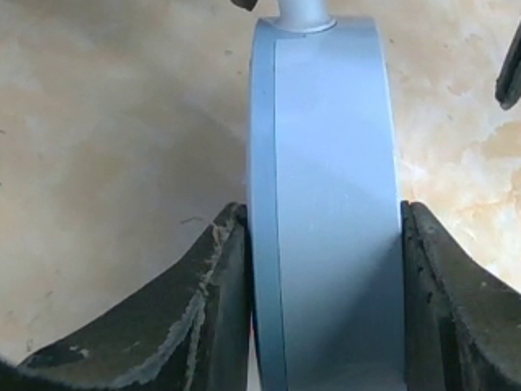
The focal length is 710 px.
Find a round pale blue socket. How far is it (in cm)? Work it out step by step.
Position in the image: (324, 183)
Edge pixels: (252, 244), (399, 237)
Span in the image = √((399 − 252)² + (244 − 237)²) = 147 px
Real span ≈ 2.6 cm
Distance = focal length × real span ÷ span in the image = 710 × 2.6 ÷ 147 = 12.6 cm
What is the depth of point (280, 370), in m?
0.129
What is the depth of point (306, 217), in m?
0.126
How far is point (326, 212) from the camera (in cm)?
12.7
